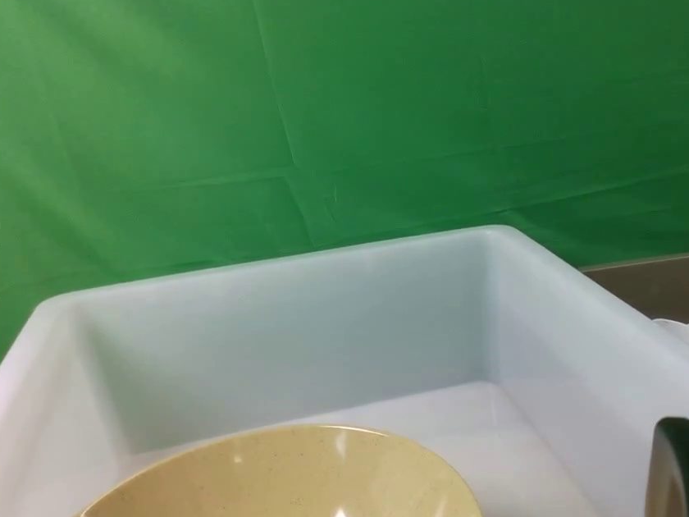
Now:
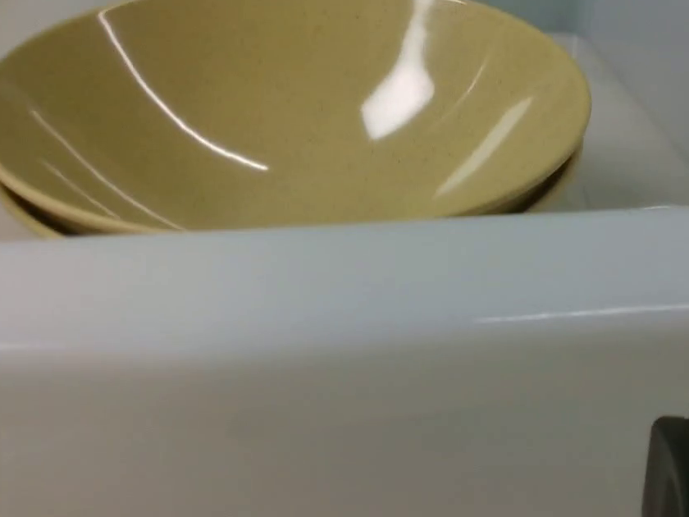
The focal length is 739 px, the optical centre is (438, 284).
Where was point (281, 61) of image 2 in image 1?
[237, 506]
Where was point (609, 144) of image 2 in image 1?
[527, 499]
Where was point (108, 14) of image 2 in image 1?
[88, 514]
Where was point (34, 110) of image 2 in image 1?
out of view
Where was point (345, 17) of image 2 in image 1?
[287, 457]
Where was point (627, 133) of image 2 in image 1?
[541, 484]
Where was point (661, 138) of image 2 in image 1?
[571, 484]
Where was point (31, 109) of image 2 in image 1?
out of view
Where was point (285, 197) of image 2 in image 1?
out of view
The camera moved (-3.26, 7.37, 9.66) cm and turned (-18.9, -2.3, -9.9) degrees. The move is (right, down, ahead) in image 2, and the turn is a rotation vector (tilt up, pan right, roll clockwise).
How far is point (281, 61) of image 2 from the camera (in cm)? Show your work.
In image 1: (237, 506)
Lens distortion: small
With the camera's turn undone = (237, 506) rotated by (18.9, 2.3, 9.9) degrees = (262, 223)
Disparity in y = 223 - 61 = 162 px
Pixels from centre = 223 - 284 = -61 px
Depth = (focal length * move down - pixels from centre * move ahead) / disparity = (739 * 7.37 - (-61) * 9.66) / 162 = (5446.43 - (-589.26)) / 162 = 6035.69 / 162 = 37.3 cm
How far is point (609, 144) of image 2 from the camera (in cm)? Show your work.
In image 1: (527, 499)
Lens distortion: small
With the camera's turn undone = (527, 499) rotated by (18.9, 2.3, 9.9) degrees = (537, 265)
Disparity in y = 265 - 144 = 121 px
Pixels from centre = 265 - 284 = -19 px
Depth = (focal length * move down - pixels from centre * move ahead) / disparity = (739 * 7.37 - (-19) * 9.66) / 121 = (5446.43 - (-183.54)) / 121 = 5629.97 / 121 = 46.5 cm
